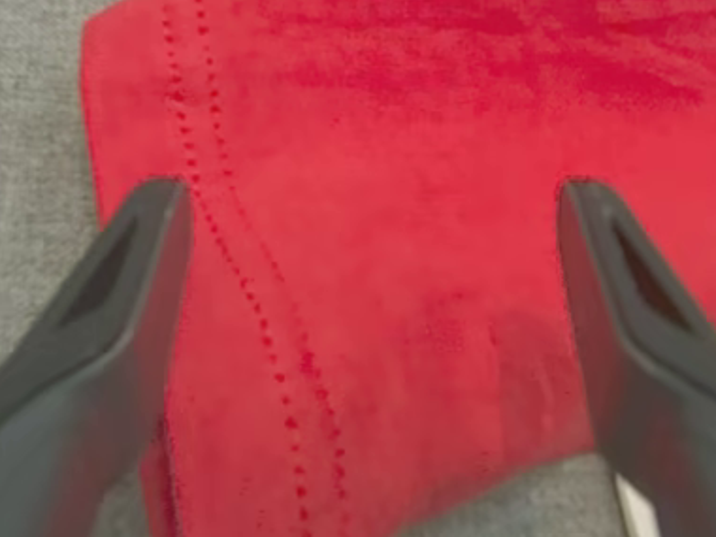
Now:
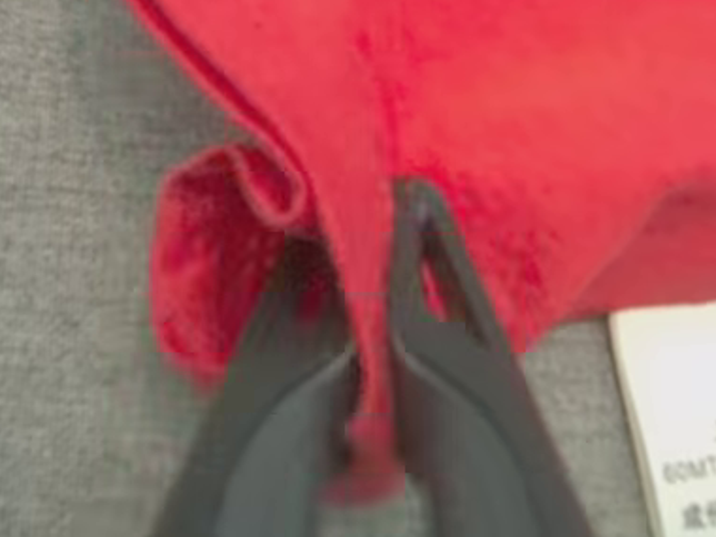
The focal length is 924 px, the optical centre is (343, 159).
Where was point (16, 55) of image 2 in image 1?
[64, 232]
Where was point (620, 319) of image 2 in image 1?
hidden
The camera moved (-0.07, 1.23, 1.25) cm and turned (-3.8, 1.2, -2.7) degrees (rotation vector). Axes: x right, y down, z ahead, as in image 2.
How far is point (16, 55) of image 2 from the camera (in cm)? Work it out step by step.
Match in image 1: (64, 232)
Lens distortion: small
Without the rotation = (64, 232) rotated by (3.8, -1.2, 2.7) degrees = (42, 157)
Shift in y = 157 - 55 = 102 px
Pixels from centre = 157 - 159 = -2 px
Depth = (focal length * move down - pixels from centre * move ahead) / shift = (924 * 1.23 - (-2) * 1.25) / 102 = (1136.52 - (-2.5)) / 102 = 1139.02 / 102 = 11.2 cm
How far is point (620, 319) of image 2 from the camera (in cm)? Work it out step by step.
Match in image 1: hidden, so can't triangulate
Depth ≈ 11.6 cm
